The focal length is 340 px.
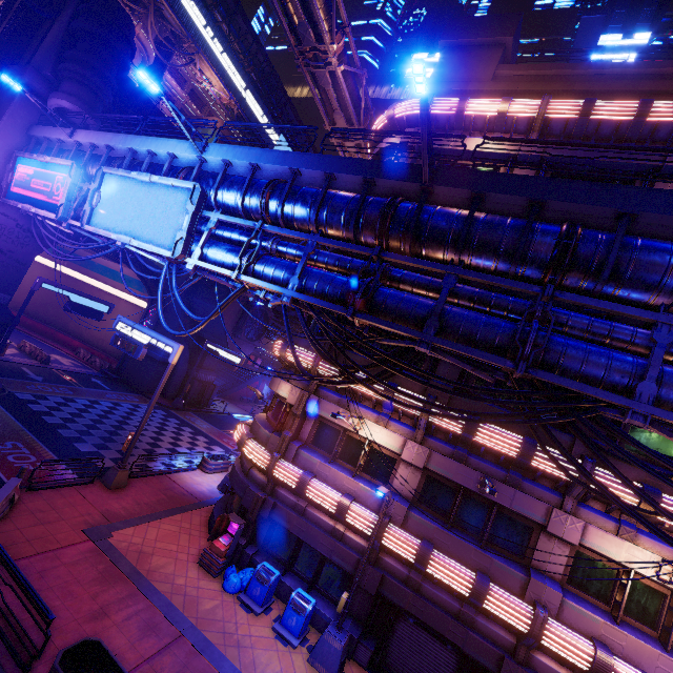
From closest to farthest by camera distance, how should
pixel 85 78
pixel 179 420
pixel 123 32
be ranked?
pixel 85 78 → pixel 123 32 → pixel 179 420

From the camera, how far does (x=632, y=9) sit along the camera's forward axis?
237 feet

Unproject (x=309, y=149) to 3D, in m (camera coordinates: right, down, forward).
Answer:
(-5.08, -35.38, 63.78)

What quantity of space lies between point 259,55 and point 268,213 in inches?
1974

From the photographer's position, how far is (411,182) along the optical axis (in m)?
10.3

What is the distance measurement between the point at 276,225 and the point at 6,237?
68.4ft

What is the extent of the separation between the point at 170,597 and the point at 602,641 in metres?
13.2

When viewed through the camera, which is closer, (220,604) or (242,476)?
(220,604)

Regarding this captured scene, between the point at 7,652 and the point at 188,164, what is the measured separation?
17296mm

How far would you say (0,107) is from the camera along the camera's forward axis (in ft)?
67.4

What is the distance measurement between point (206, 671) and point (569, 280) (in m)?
14.4

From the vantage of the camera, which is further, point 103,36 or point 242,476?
point 103,36

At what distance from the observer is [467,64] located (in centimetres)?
1900

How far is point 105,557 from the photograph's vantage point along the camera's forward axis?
11586 millimetres

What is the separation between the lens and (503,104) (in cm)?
1480

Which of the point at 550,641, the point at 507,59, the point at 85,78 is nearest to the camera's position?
the point at 550,641

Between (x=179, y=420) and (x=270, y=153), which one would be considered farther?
(x=179, y=420)

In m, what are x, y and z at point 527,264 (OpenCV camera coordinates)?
(5.13, -1.94, 9.05)

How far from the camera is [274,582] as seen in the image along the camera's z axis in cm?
1247

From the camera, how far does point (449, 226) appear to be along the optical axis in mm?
9812

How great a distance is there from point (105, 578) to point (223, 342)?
2639 cm

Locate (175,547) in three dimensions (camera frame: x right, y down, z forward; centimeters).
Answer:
(-650, 849, 1355)

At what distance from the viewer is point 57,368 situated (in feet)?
98.4
